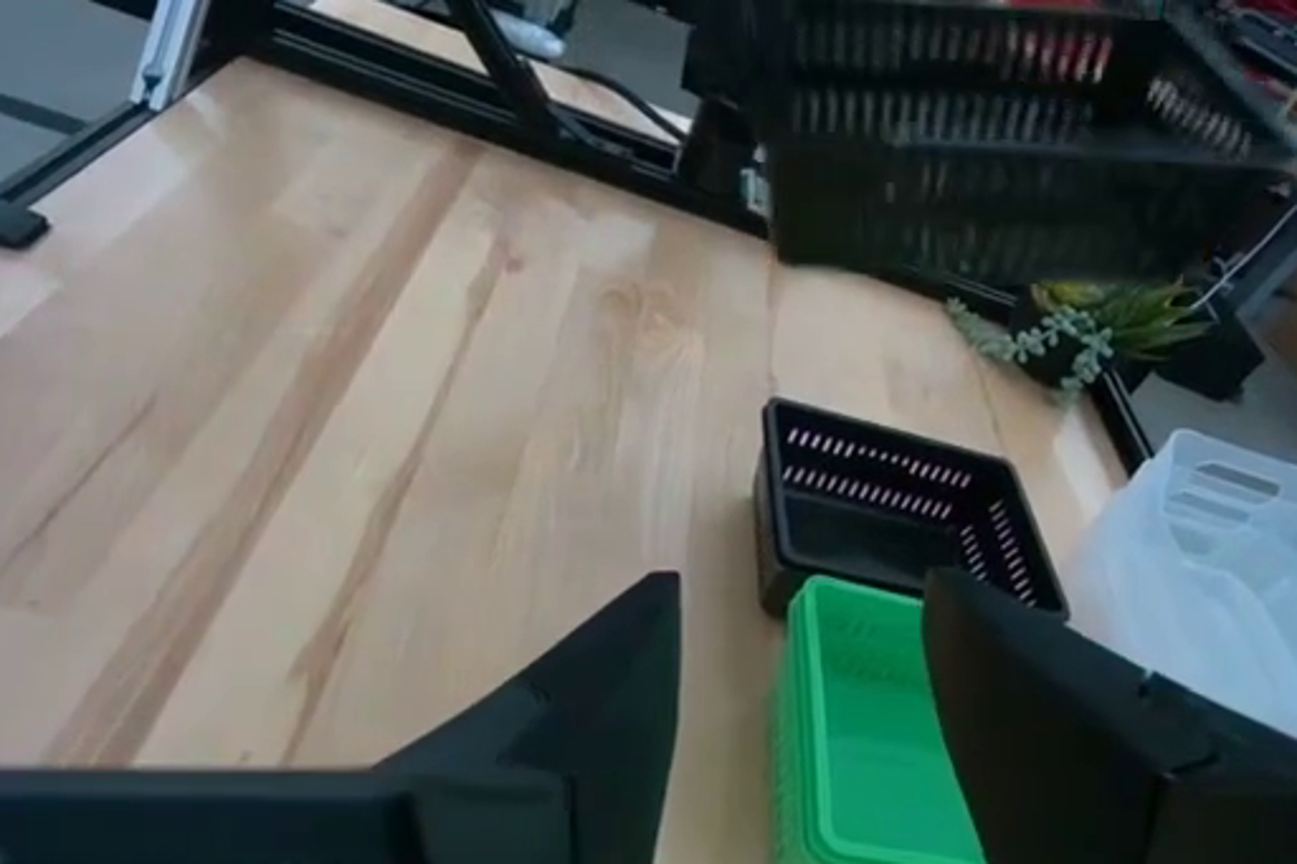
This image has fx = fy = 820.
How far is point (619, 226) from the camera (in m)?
0.62
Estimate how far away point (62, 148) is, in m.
0.46
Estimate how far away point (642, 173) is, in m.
0.65
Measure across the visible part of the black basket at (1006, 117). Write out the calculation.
Physical span ≈ 14.9 cm
Opposite edges: (761, 140), (1288, 140)
Apparent span = 1288 - 761 = 527 px
